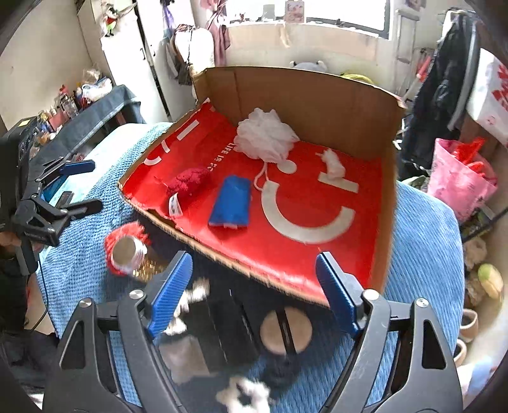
Prompt: How far from the camera would you say the puff at x=267, y=137 is in cm? Number only.
Response: 28.6

Prompt: Determine whether the blue cloth at x=230, y=203 is narrower than 1.9 cm. (Y/N)
Response: N

Prompt: Camera distance of the box at x=302, y=92 in cm? Number only.
Response: 27.0

Prompt: what is distance of the round beige disc at x=286, y=330 to the camera
(Unit: cm) Number only.
Response: 16.9

